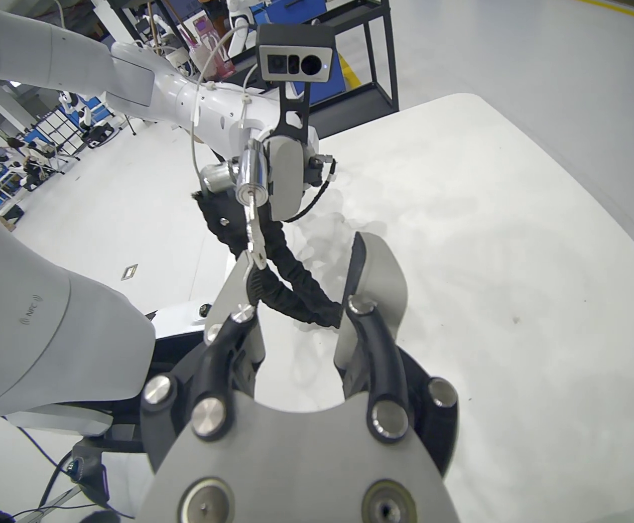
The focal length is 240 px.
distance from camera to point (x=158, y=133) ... 3277 millimeters
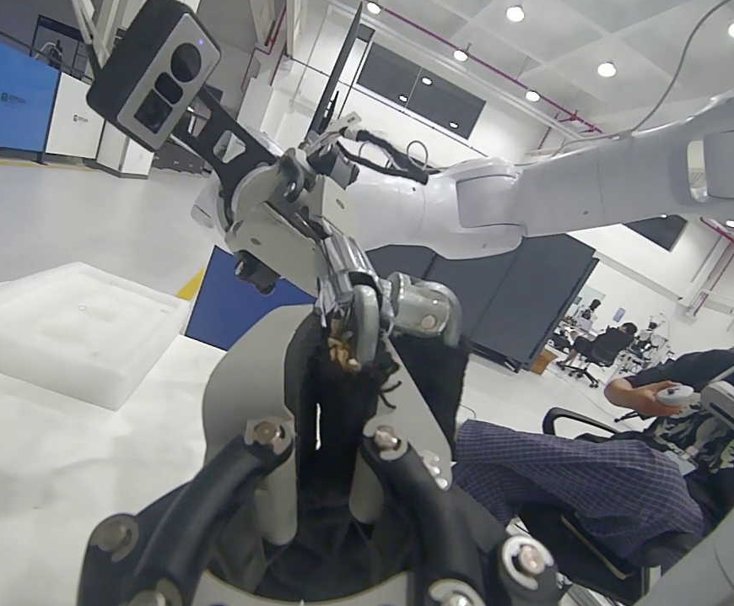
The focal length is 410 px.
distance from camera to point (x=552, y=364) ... 6031 millimeters
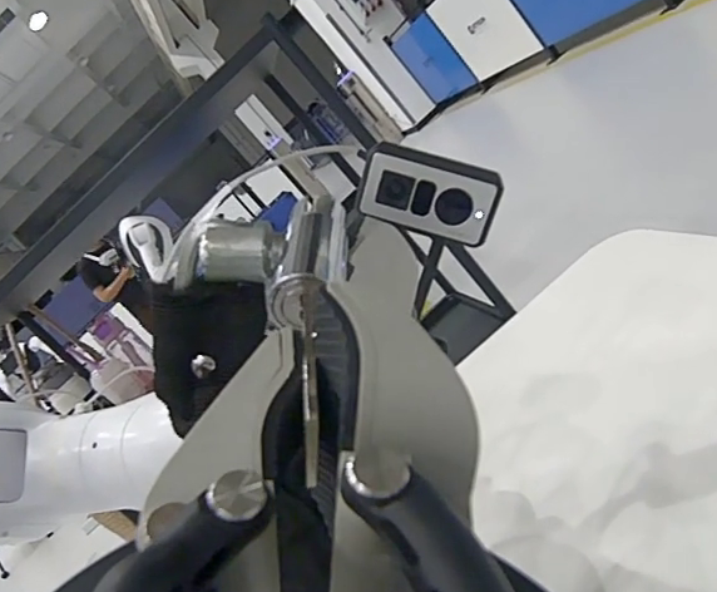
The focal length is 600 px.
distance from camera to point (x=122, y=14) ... 6811 millimeters
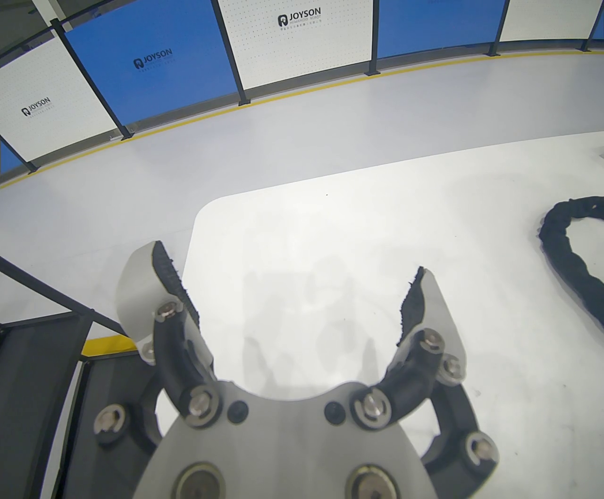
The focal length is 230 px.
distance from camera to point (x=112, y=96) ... 2403 millimeters
